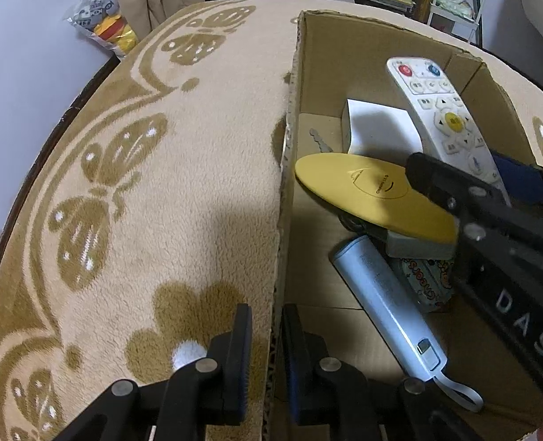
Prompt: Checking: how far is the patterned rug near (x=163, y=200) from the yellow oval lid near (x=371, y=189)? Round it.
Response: 16 cm

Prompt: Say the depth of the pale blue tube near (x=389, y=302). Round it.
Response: 15 cm

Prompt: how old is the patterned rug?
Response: Can't tell the rug's age from a photo.

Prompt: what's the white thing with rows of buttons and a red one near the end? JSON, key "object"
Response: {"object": "remote control"}

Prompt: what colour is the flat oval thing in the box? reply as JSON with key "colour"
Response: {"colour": "yellow"}

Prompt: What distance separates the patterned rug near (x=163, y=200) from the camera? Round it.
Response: 22 cm

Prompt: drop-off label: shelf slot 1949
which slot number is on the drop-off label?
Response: slot 1949

